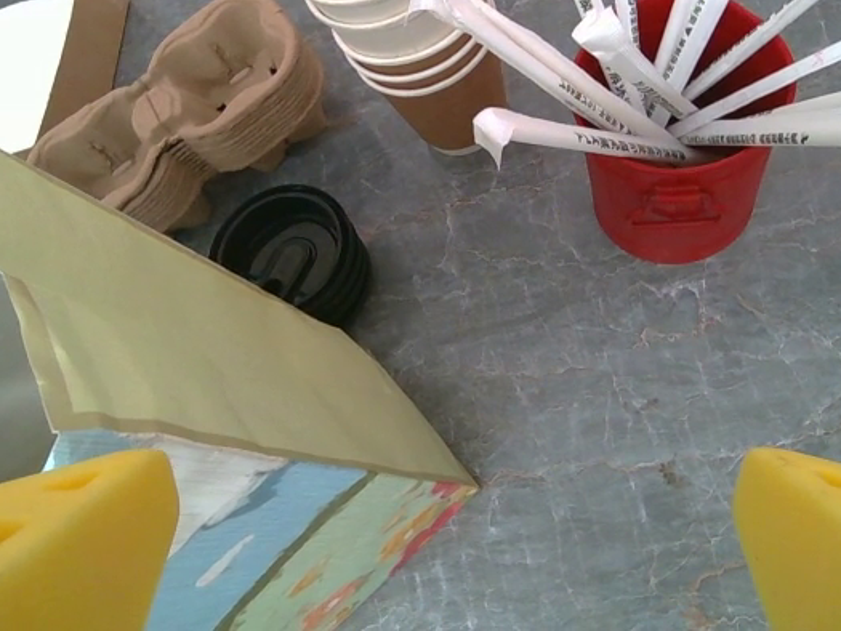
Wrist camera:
find the forward offset of the red cup seen at (678,183) from the fingertips along the gripper's axis
Answer:
Estimated 18.1 centimeters.
Is the gripper lined up with the red cup seen at (678,183) to within 5 centimeters? (yes/no)
Answer:
no
